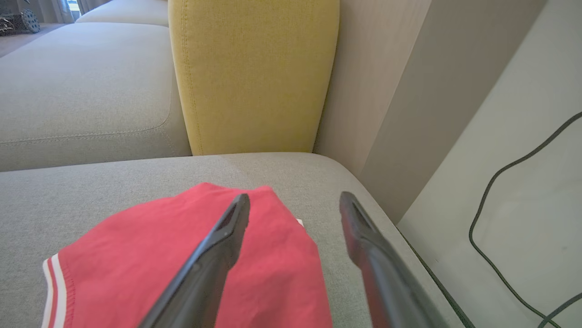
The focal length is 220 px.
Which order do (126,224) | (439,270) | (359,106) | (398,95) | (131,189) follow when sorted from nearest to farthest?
(126,224) < (131,189) < (398,95) < (359,106) < (439,270)

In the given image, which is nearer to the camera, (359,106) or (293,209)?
(293,209)

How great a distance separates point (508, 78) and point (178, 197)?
57.1 cm

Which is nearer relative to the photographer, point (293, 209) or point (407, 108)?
point (293, 209)

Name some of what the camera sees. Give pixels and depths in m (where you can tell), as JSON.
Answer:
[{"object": "garment", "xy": [150, 255], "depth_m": 0.156}, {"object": "dark cable", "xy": [494, 177]}]

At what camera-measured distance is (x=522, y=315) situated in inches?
15.69

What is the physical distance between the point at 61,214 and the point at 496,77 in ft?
2.295

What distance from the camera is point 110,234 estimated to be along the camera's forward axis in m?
0.176

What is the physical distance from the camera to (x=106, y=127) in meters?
0.454

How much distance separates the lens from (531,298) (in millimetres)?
385

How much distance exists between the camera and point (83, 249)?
6.70 inches

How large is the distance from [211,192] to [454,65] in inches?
16.50

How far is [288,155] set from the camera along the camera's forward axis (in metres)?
0.441

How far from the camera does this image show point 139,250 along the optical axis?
6.32 inches

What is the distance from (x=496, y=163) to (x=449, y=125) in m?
0.113

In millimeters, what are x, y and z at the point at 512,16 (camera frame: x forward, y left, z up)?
(325, -345, 259)

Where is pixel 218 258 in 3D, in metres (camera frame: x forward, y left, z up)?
(0.075, 0.025, -0.026)

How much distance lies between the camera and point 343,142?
1.611 ft
